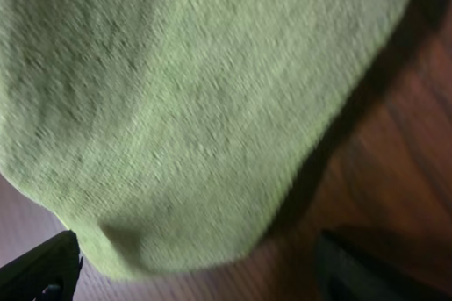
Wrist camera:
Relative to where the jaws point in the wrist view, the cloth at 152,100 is 4.6 cm up.
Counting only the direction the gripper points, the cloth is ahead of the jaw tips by 2.0 cm.
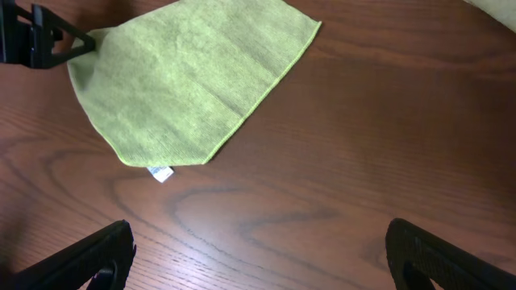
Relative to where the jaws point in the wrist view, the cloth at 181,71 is 1.4 cm up.
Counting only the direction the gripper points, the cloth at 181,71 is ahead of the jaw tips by 28.8 cm.
